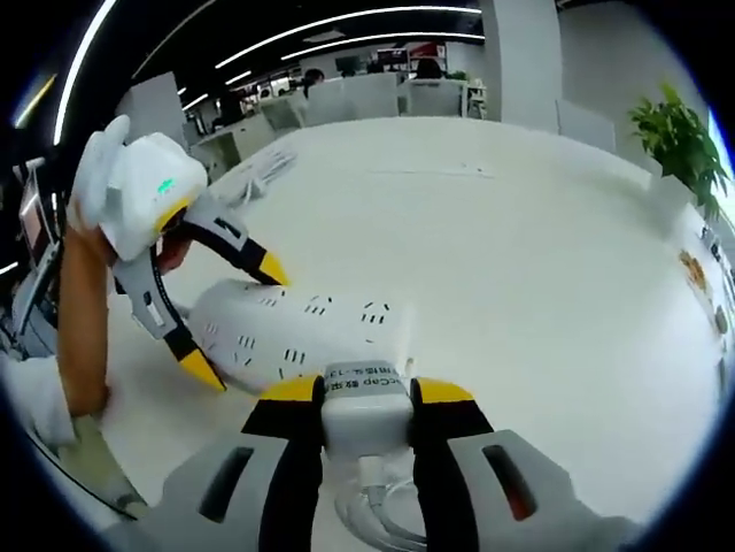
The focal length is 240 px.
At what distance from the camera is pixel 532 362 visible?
0.477 feet

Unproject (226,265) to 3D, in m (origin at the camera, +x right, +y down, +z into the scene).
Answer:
(-0.186, -0.013, 0.285)

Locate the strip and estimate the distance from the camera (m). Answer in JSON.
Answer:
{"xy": [299, 334], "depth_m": 0.166}

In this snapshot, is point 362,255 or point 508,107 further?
point 508,107

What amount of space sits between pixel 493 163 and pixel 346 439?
49.5 cm

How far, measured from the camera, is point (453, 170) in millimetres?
379

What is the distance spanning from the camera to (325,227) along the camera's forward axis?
305 millimetres

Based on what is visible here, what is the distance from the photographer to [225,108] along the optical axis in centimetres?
309.6

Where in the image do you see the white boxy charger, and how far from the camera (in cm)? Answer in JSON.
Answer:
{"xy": [365, 403], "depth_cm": 7.7}

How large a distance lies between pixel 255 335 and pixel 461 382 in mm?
155

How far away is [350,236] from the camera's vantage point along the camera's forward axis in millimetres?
282

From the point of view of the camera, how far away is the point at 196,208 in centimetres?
15.4

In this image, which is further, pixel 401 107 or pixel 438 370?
pixel 401 107

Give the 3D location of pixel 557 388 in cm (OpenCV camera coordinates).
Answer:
(14.4, 8.5, 12.5)

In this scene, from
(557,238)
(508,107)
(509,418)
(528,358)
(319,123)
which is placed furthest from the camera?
(508,107)

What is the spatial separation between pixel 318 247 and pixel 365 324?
0.136 meters

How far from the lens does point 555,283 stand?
189mm

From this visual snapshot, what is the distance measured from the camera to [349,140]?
59.9 cm

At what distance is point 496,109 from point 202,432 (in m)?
3.101
